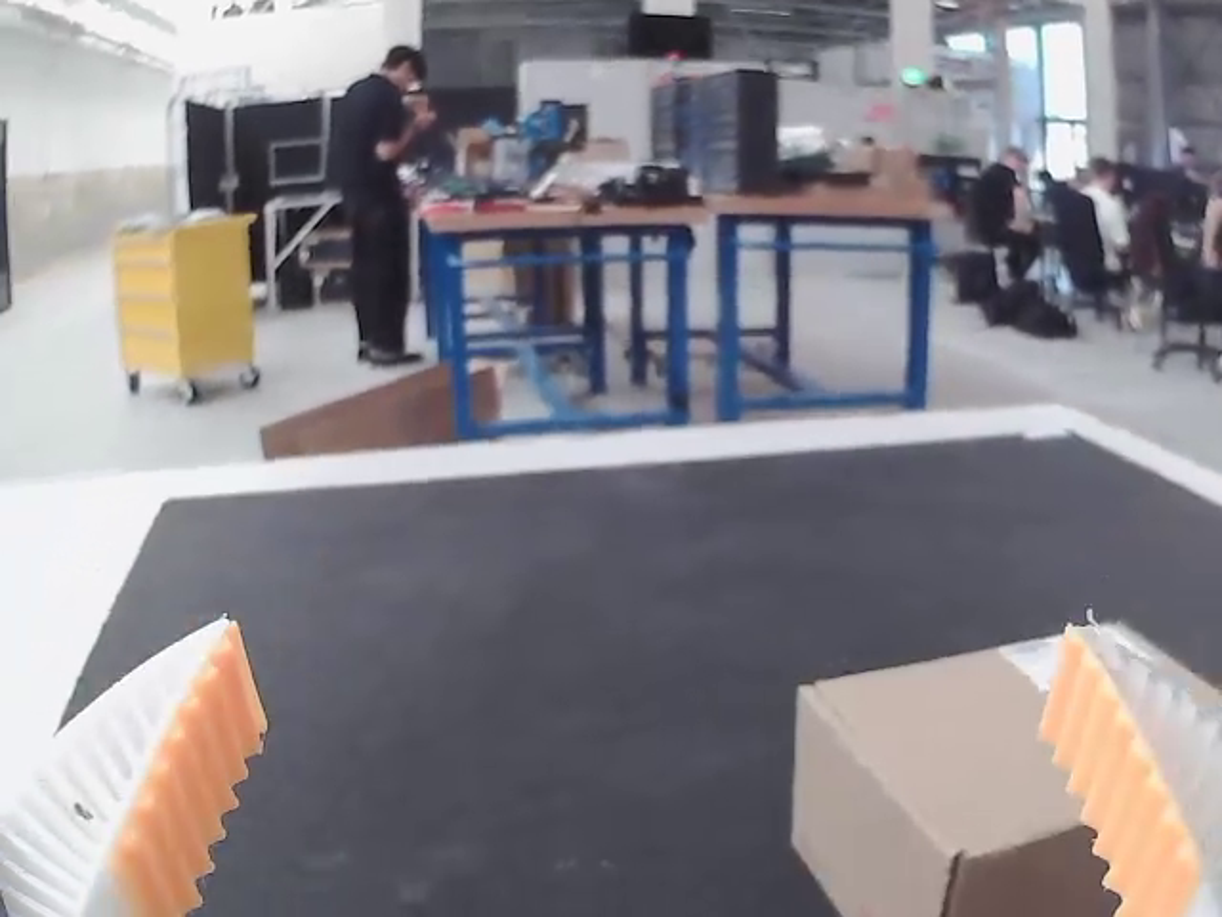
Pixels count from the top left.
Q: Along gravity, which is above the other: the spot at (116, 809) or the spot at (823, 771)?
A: spot at (116, 809)
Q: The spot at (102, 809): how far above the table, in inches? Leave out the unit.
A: 9.1
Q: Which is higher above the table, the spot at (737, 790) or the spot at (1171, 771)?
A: spot at (1171, 771)
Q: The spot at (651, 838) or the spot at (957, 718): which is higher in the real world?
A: spot at (957, 718)
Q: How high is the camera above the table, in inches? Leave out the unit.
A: 11.4
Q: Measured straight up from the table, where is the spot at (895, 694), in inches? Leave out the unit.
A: 3.2
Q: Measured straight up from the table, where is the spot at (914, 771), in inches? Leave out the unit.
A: 3.1
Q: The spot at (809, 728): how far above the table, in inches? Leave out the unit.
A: 2.7
